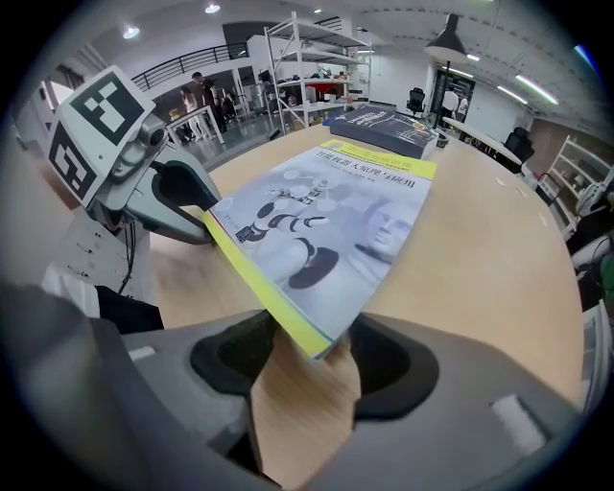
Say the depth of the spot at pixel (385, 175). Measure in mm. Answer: Roughly 156 mm from the viewpoint.
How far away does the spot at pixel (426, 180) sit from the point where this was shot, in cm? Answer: Looks like 14.2 cm.
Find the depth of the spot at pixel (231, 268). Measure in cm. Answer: Roughly 13.8 cm.
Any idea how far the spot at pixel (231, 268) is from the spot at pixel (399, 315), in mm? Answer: About 161 mm, straight-line.
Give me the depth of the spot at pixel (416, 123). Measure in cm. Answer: Depth: 27.8 cm.
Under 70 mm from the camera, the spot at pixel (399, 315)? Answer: Nope
